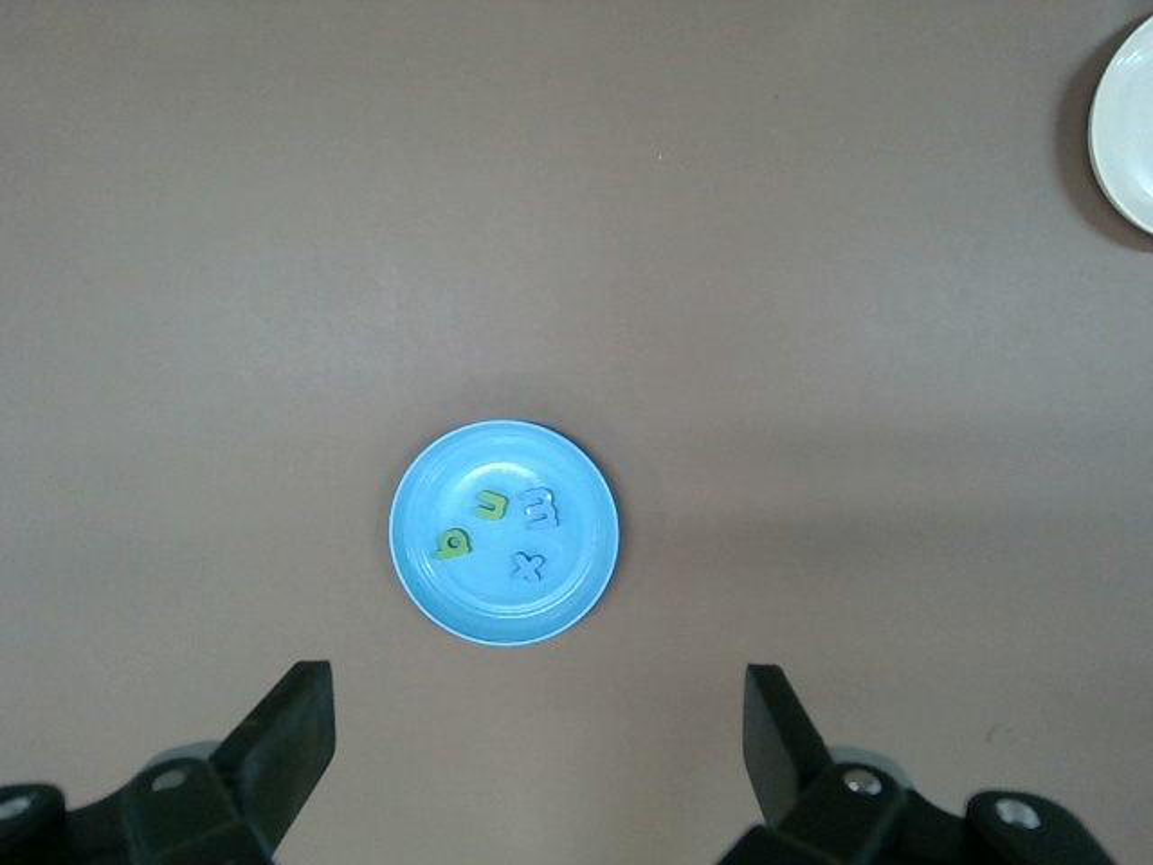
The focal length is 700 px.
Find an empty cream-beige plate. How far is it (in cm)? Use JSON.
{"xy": [1125, 110], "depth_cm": 57.0}
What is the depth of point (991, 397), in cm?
61.1
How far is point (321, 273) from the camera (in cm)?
61.4
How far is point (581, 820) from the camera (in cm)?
65.5
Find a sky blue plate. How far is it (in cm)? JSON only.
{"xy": [487, 606], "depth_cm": 63.0}
